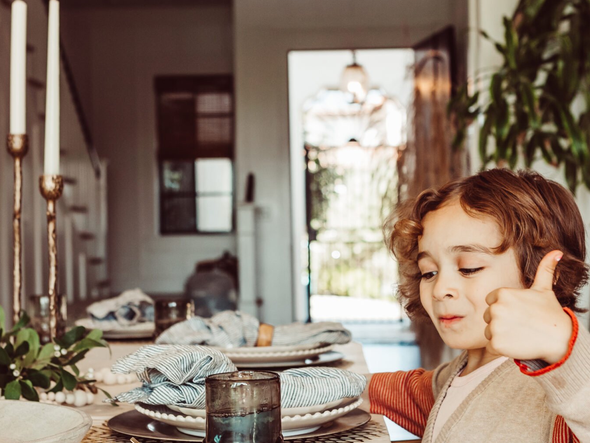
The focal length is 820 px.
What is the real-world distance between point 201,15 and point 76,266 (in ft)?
10.2

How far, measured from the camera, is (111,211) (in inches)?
311

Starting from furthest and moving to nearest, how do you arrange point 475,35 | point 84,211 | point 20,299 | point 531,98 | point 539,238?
point 84,211 > point 475,35 > point 531,98 > point 20,299 > point 539,238

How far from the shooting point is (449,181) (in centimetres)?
115

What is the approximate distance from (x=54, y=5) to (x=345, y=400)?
0.85m

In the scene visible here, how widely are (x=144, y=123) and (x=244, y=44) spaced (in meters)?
1.80

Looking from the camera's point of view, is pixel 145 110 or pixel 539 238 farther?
pixel 145 110

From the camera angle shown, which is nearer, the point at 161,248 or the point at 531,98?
the point at 531,98

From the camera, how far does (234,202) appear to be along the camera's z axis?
26.1 feet

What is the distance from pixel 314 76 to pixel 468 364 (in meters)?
7.53

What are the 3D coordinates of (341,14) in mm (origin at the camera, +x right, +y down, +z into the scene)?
(365, -1615, 6473)

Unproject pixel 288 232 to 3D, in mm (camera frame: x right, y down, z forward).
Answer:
(-57, 89, 6645)

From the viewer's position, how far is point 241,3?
6.55 m

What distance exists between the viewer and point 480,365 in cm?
108

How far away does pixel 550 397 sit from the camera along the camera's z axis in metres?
0.69

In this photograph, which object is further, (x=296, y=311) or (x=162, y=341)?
(x=296, y=311)

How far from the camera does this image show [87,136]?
6370 millimetres

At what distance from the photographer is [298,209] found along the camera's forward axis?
7951mm

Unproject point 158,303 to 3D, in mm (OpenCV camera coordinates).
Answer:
(-277, 166, 1657)

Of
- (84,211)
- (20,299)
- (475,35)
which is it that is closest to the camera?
(20,299)

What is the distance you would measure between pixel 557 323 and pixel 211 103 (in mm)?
7434

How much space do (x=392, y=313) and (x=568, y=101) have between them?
17.4ft

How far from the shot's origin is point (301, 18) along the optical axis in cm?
651
